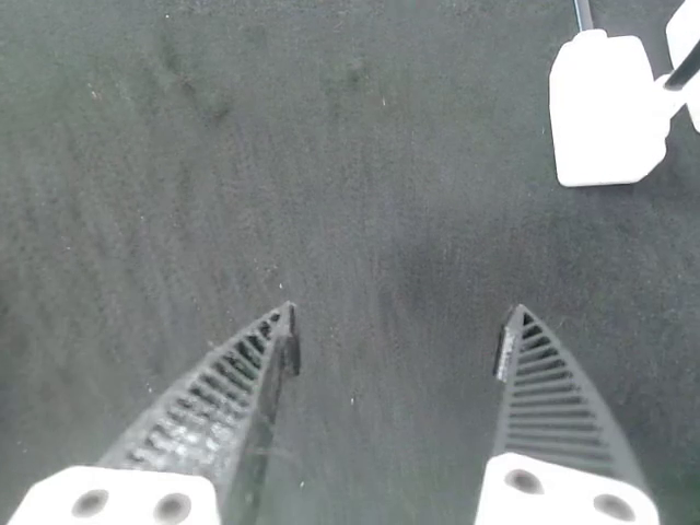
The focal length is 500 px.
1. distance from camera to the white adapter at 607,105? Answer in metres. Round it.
0.17
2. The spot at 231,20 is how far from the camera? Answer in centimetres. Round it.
22
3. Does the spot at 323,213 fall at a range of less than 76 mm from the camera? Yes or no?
No
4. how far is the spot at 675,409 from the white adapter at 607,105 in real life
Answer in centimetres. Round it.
10
